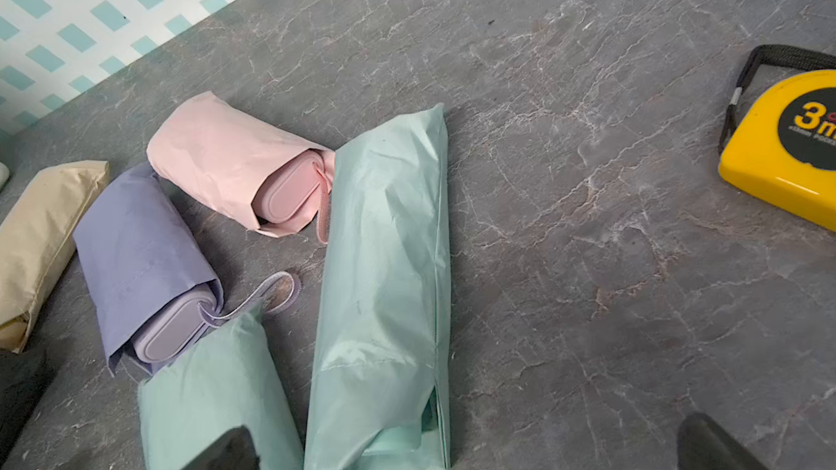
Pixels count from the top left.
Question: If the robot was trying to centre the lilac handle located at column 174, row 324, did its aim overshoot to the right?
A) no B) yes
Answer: B

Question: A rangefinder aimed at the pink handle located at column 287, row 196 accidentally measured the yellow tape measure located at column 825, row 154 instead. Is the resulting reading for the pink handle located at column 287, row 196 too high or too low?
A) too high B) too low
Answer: B

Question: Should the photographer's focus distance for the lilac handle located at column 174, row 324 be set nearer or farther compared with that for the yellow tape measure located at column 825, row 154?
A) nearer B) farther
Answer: B

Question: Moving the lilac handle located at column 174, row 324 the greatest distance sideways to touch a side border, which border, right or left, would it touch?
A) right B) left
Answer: A

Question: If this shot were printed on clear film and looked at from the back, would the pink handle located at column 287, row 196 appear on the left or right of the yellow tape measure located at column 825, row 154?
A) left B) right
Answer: B

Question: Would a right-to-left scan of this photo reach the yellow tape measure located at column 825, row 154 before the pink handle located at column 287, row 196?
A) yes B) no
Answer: A

